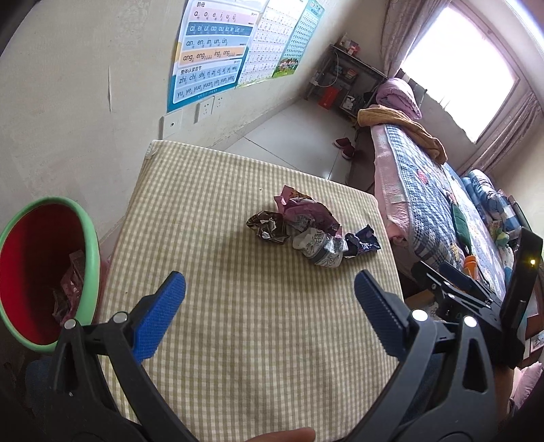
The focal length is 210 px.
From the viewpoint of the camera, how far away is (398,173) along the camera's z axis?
2.173 ft

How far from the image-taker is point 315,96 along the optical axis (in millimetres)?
2087

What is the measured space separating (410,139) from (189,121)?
131.0 cm

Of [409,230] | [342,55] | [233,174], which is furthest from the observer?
[342,55]

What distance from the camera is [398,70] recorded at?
1.59m

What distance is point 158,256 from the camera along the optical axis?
256 mm

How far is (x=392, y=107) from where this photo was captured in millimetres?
1536

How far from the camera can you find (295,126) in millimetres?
1562

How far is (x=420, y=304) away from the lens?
505 mm

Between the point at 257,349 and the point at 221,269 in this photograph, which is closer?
the point at 257,349

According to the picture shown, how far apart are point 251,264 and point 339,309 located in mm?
164

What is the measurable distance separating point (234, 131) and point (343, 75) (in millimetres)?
1726

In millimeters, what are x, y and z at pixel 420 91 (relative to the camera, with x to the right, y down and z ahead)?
(1730, -1412, 1645)

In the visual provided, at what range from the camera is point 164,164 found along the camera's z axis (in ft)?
1.13

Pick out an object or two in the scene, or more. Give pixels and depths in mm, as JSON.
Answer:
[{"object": "checked tablecloth", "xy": [238, 305], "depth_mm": 258}]

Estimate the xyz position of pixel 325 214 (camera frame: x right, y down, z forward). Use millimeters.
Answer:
(88, 2, 332)

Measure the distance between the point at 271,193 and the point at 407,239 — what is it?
372 millimetres

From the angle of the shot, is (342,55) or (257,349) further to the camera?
(342,55)
